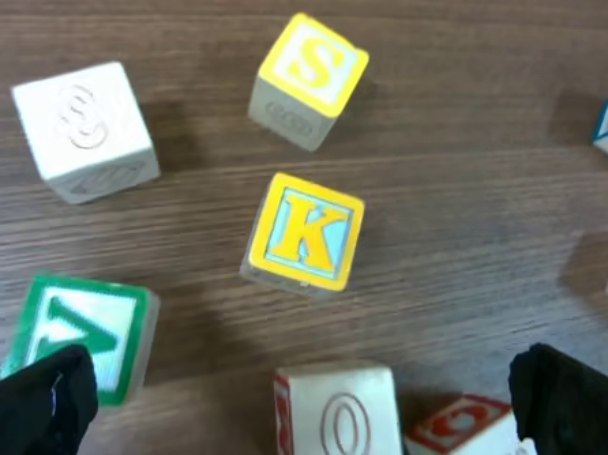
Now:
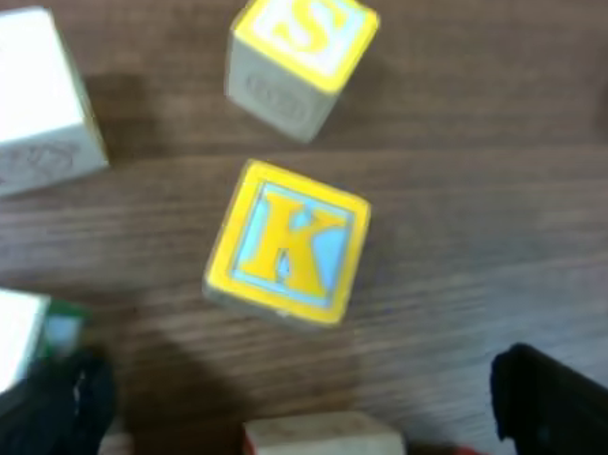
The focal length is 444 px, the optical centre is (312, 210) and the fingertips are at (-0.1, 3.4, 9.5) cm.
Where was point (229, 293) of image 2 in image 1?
[264, 270]
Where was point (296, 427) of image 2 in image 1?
[314, 367]
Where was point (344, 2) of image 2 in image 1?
[341, 44]
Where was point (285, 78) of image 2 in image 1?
[297, 106]
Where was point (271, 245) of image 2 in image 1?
[293, 235]
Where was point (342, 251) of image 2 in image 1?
[345, 238]
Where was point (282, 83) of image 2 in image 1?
[295, 109]
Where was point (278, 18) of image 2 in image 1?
[291, 60]
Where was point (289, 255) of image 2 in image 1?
[306, 241]
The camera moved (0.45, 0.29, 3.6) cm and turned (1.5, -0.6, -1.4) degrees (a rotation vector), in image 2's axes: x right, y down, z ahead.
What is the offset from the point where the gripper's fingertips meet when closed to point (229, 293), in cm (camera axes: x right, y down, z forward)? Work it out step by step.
In image 1: (264, 270)
Lens distortion: small
Without the rotation = (264, 270) rotated by (-1.5, 0.6, 1.4) degrees = (267, 281)
Parallax in x = 267 - 229 = 38 px
Pixels from centre = 267 - 312 = -45 px
Depth = (focal length × move right - pixels from centre × move ahead) / parallax = (444 × 0.45 - (-45) × 3.6) / 38 = (199.8 - (-162)) / 38 = 361.8 / 38 = 9.5 cm
Right of the camera = (x - centre x) × depth / focal length = (229 - 312) × 9.5 / 444 = -1.8 cm
Down from the camera = (y - centre y) × depth / focal length = (293 - 210) × 9.5 / 444 = 1.8 cm
From the fingertips = (right, down, depth) - fingertips = (-1.8, 1.8, 9.5) - (-0.1, 3.4, 9.5) = (-1.7, -1.6, 0.0) cm
Would closing now pinch that exact spot? maybe
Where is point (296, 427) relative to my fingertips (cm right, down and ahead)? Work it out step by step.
In image 1: (314, 367)
Lens distortion: small
Without the rotation = (314, 367) rotated by (-1.5, 0.6, 1.4) degrees = (315, 380)
Parallax in y = 380 - 427 = -47 px
Pixels from centre = 380 - 210 = 170 px
Depth = (focal length × move down - pixels from centre × move ahead) / parallax = (444 × 0.29 - 170 × 3.6) / (-47) = (128.76 - 612) / (-47) = -483.24 / (-47) = 10.3 cm
Right of the camera = (x - centre x) × depth / focal length = (296 - 312) × 10.3 / 444 = -0.4 cm
Down from the camera = (y - centre y) × depth / focal length = (427 - 210) × 10.3 / 444 = 5.0 cm
From the fingertips = (right, down, depth) - fingertips = (-0.4, 5.0, 10.3) - (-0.1, 3.4, 9.5) = (-0.3, 1.6, 0.8) cm
Would closing now pinch that exact spot? no
